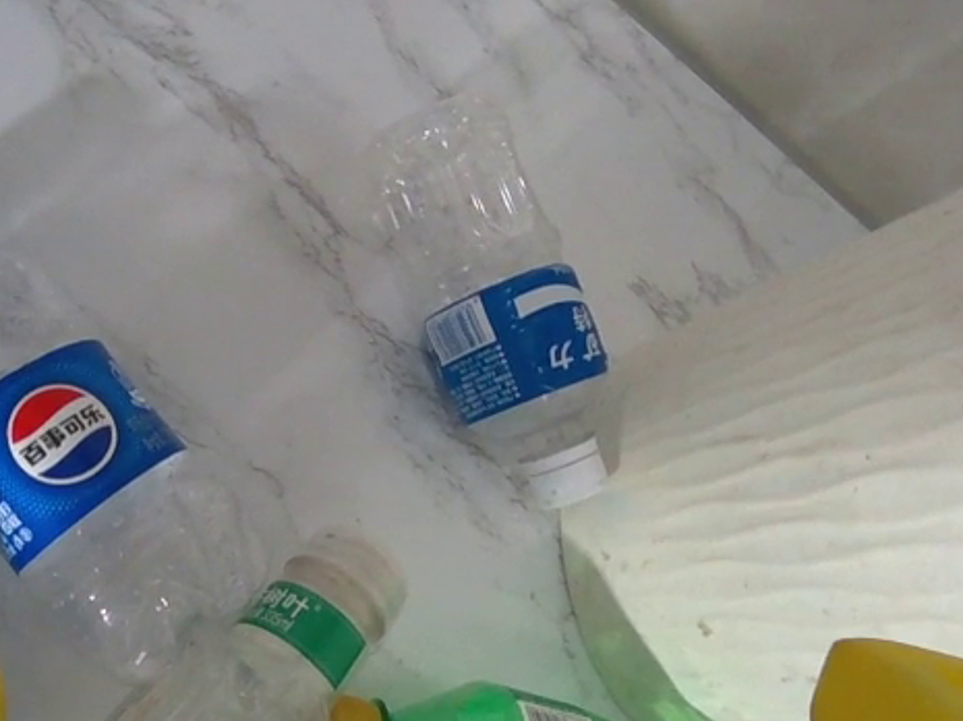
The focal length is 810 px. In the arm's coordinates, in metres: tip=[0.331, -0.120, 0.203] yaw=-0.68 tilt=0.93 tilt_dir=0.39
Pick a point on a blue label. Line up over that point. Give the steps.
Blue label: pixel (59, 436)
Spot straight below the gripper: (114, 653)
Offset right in the picture ~ -0.022 m
Offset up in the picture ~ 0.054 m
Picture right, in the arm's axes = (cos(yaw), sin(yaw)) = (cos(-0.68), sin(-0.68)) = (0.778, -0.629)
Picture up, in the arm's axes = (-sin(yaw), cos(yaw)) = (0.629, 0.778)
Move = offset right * picture right + offset up * picture up = -0.022 * (0.778, -0.629) + 0.054 * (0.629, 0.778) = (0.017, 0.056) m
Target = tip + move = (0.331, -0.120) + (0.017, 0.056) = (0.348, -0.064) m
Length of the move = sqrt(0.017**2 + 0.056**2) = 0.059 m
Lined up before the move (within 0.02 m)? 0.059 >= 0.02, so no
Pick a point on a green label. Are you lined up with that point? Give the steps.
Green label: pixel (288, 612)
Spot straight below the gripper: (114, 653)
Offset right in the picture ~ 0.053 m
Offset up in the picture ~ 0.012 m
Picture right, in the arm's axes = (cos(yaw), sin(yaw)) = (cos(-0.68), sin(-0.68)) = (0.778, -0.629)
Picture up, in the arm's axes = (-sin(yaw), cos(yaw)) = (0.629, 0.778)
Move = offset right * picture right + offset up * picture up = 0.053 * (0.778, -0.629) + 0.012 * (0.629, 0.778) = (0.049, -0.024) m
Target = tip + move = (0.331, -0.120) + (0.049, -0.024) = (0.380, -0.144) m
Length of the move = sqrt(0.049**2 + (-0.024)**2) = 0.055 m
Lined up (within 0.02 m)? 0.055 >= 0.02, so no
